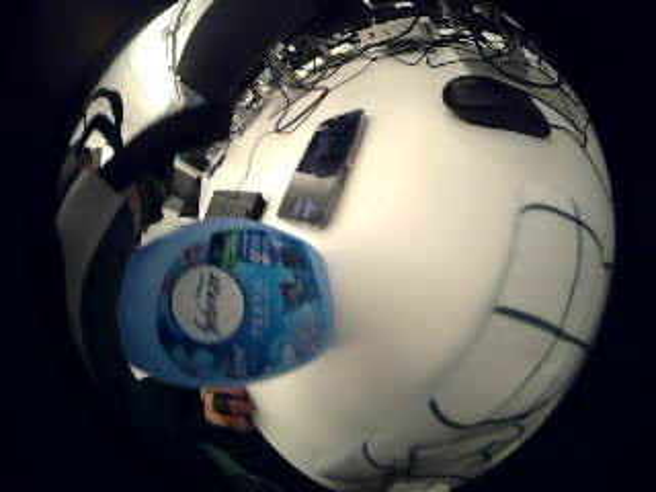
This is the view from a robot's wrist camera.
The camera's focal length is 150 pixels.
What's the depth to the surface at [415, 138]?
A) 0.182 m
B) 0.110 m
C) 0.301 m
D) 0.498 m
B)
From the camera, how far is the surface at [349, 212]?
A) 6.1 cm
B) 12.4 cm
B)
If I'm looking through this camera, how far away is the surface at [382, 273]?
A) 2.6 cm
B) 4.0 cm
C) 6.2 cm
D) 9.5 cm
D)
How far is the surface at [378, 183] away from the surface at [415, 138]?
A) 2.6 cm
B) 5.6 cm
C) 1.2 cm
B)
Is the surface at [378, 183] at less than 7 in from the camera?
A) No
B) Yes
B)
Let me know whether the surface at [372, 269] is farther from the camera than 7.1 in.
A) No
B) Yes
A)
